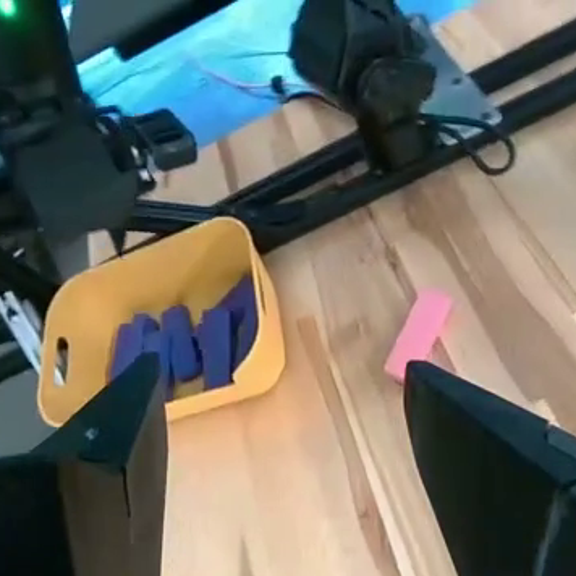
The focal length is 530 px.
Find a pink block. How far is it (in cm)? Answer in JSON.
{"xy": [431, 309], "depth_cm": 40.4}
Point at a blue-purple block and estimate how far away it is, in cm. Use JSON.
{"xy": [178, 330], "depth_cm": 48.3}
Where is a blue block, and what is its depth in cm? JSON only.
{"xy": [216, 326], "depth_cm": 46.7}
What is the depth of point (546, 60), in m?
0.467
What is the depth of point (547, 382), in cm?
35.6
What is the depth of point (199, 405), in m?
0.422
